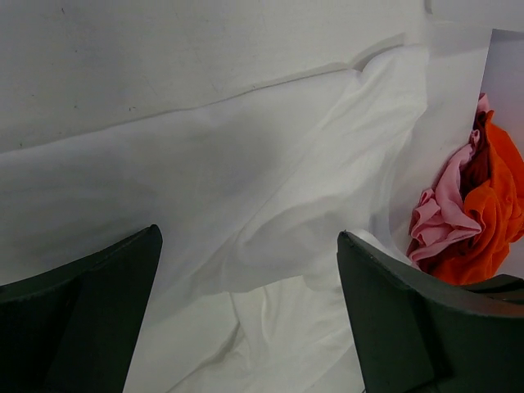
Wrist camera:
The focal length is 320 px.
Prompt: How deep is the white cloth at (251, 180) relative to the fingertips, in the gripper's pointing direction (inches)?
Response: 1.9 inches

